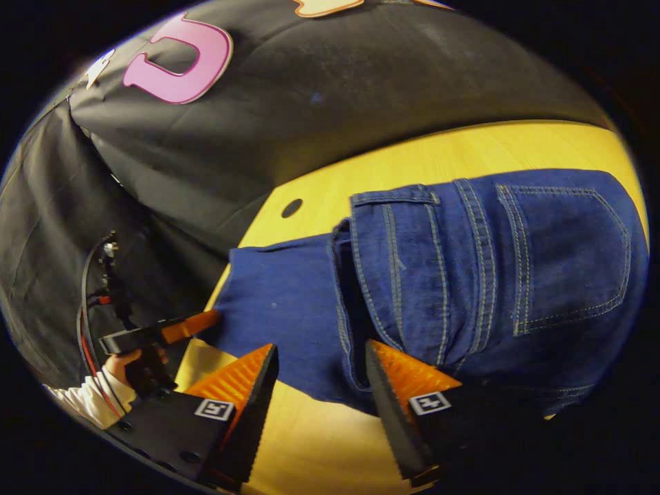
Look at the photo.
the depth at the surface at 333,144? Use a full sentence.
Answer:
Looking through the camera, the surface at 333,144 is about 16.7 in away.
the depth at the surface at 465,138? Use a full sentence.
Answer:
Looking through the camera, the surface at 465,138 is about 11.5 in away.
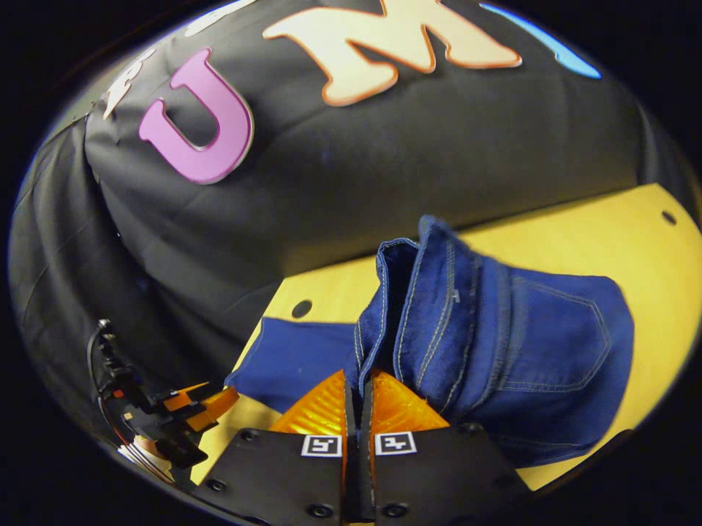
the depth at the surface at 362,243? Use a full sentence.
Answer:
Looking through the camera, the surface at 362,243 is about 22.1 in away.
the depth at the surface at 235,249? Use a full sentence.
Answer:
Looking through the camera, the surface at 235,249 is about 24.4 in away.
